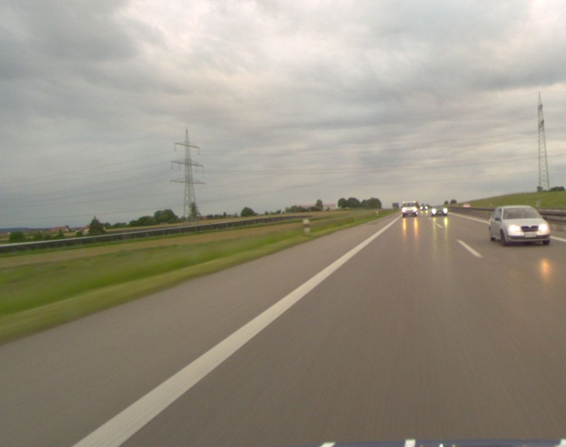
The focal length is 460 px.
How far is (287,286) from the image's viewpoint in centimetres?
1023

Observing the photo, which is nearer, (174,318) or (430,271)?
(174,318)

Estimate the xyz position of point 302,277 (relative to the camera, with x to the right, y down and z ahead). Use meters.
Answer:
(0.56, 1.29, 11.36)

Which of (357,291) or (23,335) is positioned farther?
(357,291)

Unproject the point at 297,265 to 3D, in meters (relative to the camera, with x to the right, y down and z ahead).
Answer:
(0.56, 1.22, 14.10)

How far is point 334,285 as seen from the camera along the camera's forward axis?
9916 mm

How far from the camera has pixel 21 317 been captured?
392 inches

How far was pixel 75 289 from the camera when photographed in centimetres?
1151

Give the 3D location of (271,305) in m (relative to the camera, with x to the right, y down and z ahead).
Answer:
(-0.10, 1.42, 8.48)

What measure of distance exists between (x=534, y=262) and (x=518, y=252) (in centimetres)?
242

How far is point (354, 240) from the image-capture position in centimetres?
2271

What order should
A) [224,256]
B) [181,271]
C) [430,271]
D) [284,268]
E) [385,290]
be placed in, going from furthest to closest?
[224,256] → [181,271] → [284,268] → [430,271] → [385,290]

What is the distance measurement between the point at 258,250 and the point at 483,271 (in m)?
10.0

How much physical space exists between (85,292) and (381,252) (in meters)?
8.68

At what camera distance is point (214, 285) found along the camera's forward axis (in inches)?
447

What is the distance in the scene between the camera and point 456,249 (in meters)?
15.0

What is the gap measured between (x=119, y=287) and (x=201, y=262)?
457cm

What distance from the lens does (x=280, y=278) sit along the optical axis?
11.6 metres

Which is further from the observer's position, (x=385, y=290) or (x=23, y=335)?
(x=385, y=290)

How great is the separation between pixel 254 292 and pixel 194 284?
8.14 ft

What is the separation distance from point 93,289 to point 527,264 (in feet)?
33.6

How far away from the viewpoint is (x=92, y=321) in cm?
854

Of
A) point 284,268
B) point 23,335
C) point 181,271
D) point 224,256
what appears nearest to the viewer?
point 23,335
